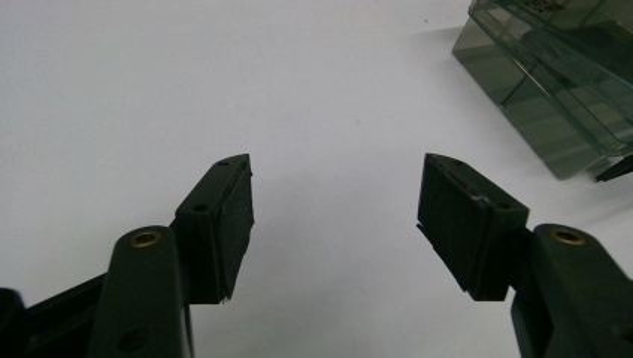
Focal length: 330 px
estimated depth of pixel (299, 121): 20.0 cm
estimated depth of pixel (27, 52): 20.0 cm
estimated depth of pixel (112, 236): 15.0 cm
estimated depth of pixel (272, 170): 18.0 cm
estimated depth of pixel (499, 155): 20.6 cm
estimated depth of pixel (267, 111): 20.1 cm
